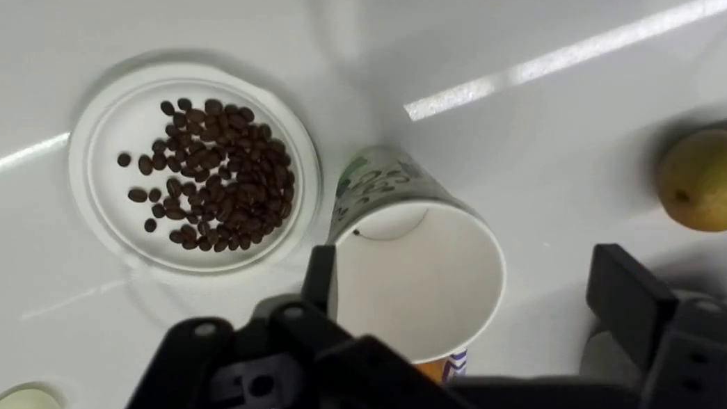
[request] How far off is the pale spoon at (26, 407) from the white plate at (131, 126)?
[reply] about 246 mm
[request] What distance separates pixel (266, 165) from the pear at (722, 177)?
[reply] about 276 mm
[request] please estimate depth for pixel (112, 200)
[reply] about 326 mm
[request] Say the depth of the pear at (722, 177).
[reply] about 301 mm
